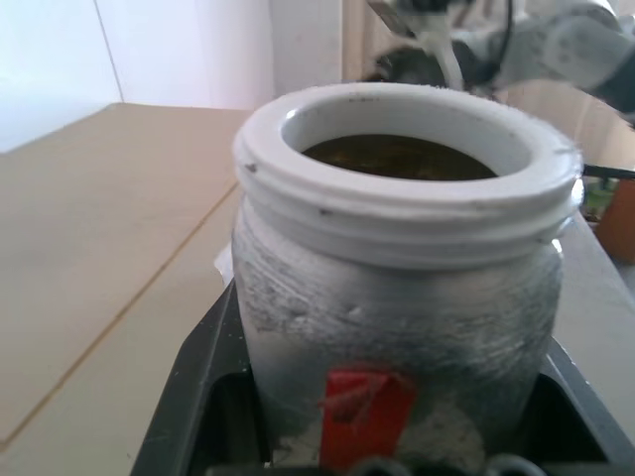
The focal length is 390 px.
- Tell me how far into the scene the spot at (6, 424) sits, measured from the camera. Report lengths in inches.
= 9.4
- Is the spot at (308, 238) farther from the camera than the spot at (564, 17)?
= no
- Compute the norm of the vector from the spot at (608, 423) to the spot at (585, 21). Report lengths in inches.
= 13.2
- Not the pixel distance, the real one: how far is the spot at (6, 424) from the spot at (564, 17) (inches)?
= 18.7
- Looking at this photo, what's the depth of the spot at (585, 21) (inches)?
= 11.3
